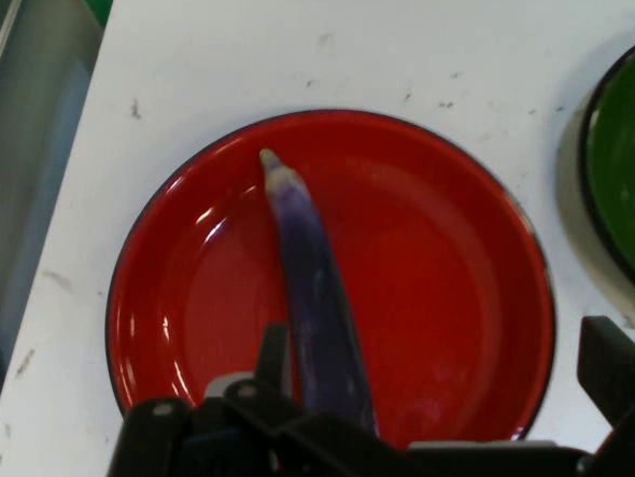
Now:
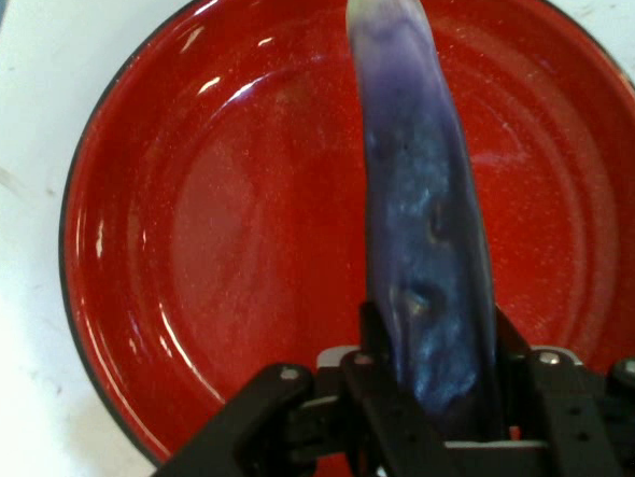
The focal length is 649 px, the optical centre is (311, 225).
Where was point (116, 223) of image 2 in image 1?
[145, 313]
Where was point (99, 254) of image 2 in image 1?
[133, 336]
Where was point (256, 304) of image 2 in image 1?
[246, 368]
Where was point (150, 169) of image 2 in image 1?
[168, 273]
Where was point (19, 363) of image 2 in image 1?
[78, 419]
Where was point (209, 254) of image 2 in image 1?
[212, 332]
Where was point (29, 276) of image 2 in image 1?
[84, 355]
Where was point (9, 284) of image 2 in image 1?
[70, 362]
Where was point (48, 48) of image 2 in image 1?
[97, 190]
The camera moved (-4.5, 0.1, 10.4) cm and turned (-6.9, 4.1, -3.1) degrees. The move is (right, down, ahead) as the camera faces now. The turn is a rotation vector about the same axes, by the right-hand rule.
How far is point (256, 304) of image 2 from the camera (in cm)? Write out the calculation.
Match in image 1: (246, 368)
Lens distortion: small
Without the rotation = (246, 368) rotated by (6.9, -4.1, 3.1) degrees = (195, 284)
Shift in x = 195 - 256 = -61 px
Pixels from centre = 195 - 311 = -116 px
Depth = (focal length × move right - pixels from centre × move ahead) / shift = (649 × (-4.5) - (-116) × 10.4) / (-61) = (-2920.5 - (-1206.4)) / (-61) = -1714.1 / (-61) = 28.1 cm
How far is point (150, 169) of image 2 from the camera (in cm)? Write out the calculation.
Match in image 1: (168, 273)
Lens distortion: small
Without the rotation = (168, 273) rotated by (6.9, -4.1, 3.1) degrees = (118, 186)
Shift in x = 118 - 150 = -32 px
Pixels from centre = 118 - 311 = -193 px
Depth = (focal length × move right - pixels from centre × move ahead) / shift = (649 × (-4.5) - (-193) × 10.4) / (-32) = (-2920.5 - (-2007.2)) / (-32) = -913.3 / (-32) = 28.5 cm
